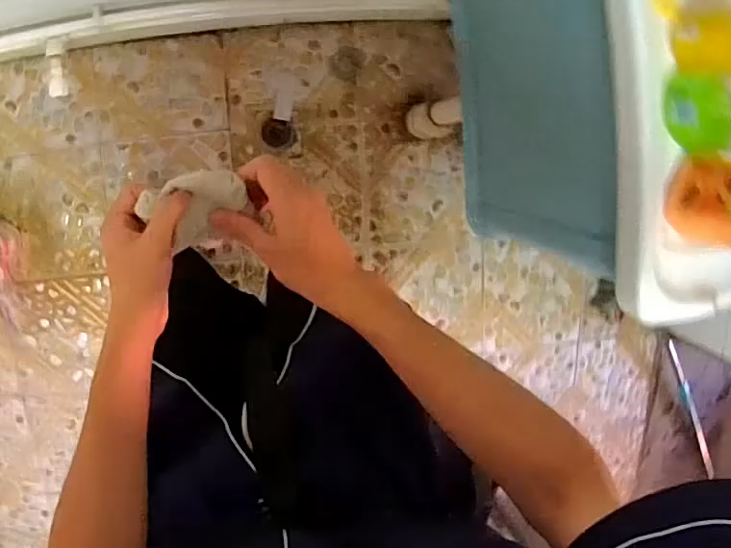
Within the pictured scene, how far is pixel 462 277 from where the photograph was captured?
1.424 metres

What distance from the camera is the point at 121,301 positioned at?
42.3cm

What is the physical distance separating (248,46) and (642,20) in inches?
36.17

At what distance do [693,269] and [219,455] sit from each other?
0.508 metres

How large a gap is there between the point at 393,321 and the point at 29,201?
42.27 inches

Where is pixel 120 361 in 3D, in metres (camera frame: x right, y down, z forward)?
(-0.182, 0.066, 0.413)

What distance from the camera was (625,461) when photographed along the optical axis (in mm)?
1615

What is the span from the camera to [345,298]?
46.1cm

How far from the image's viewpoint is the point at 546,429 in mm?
388

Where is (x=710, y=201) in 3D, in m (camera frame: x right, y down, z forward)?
(0.343, -0.072, 0.506)

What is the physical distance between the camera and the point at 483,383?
421mm

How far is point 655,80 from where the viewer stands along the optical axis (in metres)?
0.527

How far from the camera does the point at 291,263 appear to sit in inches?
18.32

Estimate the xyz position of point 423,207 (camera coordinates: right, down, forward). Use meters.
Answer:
(0.137, -0.156, 1.377)

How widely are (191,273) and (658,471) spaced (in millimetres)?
1540

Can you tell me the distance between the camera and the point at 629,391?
60.85 inches

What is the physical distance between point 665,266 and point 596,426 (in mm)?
1165
